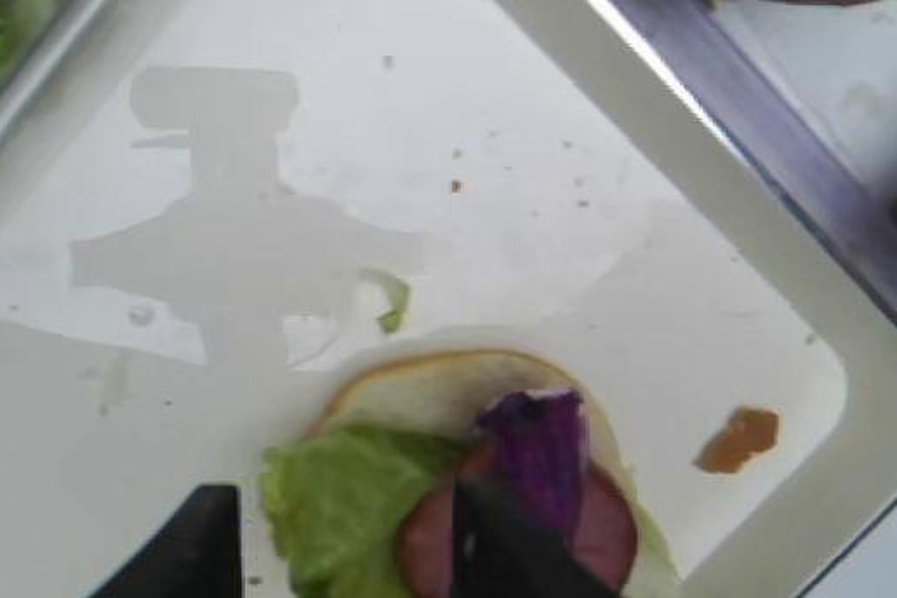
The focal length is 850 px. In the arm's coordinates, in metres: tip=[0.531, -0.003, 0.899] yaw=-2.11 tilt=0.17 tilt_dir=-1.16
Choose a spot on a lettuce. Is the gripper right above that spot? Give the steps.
Lettuce: pixel (338, 489)
Going straight down, the gripper lands at: (303, 360)
Offset right in the picture ~ 0.006 m
Offset up in the picture ~ -0.023 m
Picture right, in the arm's axes = (cos(yaw), sin(yaw)) = (cos(-2.11), sin(-2.11)) = (-0.513, -0.858)
Picture up, in the arm's axes = (-sin(yaw), cos(yaw)) = (0.858, -0.513)
Move = offset right * picture right + offset up * picture up = 0.006 * (-0.513, -0.858) + (-0.023) * (0.858, -0.513) = (-0.023, 0.007) m
Target = tip + move = (0.531, -0.003) + (-0.023, 0.007) = (0.508, 0.004) m
Distance to move = sqrt((-0.023)**2 + 0.007**2) = 0.024 m
Lined up (within 0.02 m)? 0.024 >= 0.02, so no
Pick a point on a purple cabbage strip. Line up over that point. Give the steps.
Purple cabbage strip: pixel (539, 428)
Going straight down, the gripper lands at: (303, 360)
Offset right in the picture ~ 0.053 m
Offset up in the picture ~ -0.008 m
Picture right, in the arm's axes = (cos(yaw), sin(yaw)) = (cos(-2.11), sin(-2.11)) = (-0.513, -0.858)
Picture up, in the arm's axes = (-sin(yaw), cos(yaw)) = (0.858, -0.513)
Move = offset right * picture right + offset up * picture up = 0.053 * (-0.513, -0.858) + (-0.008) * (0.858, -0.513) = (-0.034, -0.041) m
Target = tip + move = (0.531, -0.003) + (-0.034, -0.041) = (0.497, -0.044) m
Distance to move = sqrt((-0.034)**2 + (-0.041)**2) = 0.053 m
Lined up to begin with (within 0.02 m)? 0.053 >= 0.02, so no
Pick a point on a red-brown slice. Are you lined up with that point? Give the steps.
Red-brown slice: pixel (605, 538)
Going straight down, the gripper lands at: (303, 360)
Offset right in the picture ~ 0.075 m
Offset up in the picture ~ -0.042 m
Picture right, in the arm's axes = (cos(yaw), sin(yaw)) = (cos(-2.11), sin(-2.11)) = (-0.513, -0.858)
Picture up, in the arm's axes = (-sin(yaw), cos(yaw)) = (0.858, -0.513)
Move = offset right * picture right + offset up * picture up = 0.075 * (-0.513, -0.858) + (-0.042) * (0.858, -0.513) = (-0.075, -0.043) m
Target = tip + move = (0.531, -0.003) + (-0.075, -0.043) = (0.456, -0.046) m
Distance to move = sqrt((-0.075)**2 + (-0.043)**2) = 0.086 m
Lined up (within 0.02 m)? 0.086 >= 0.02, so no
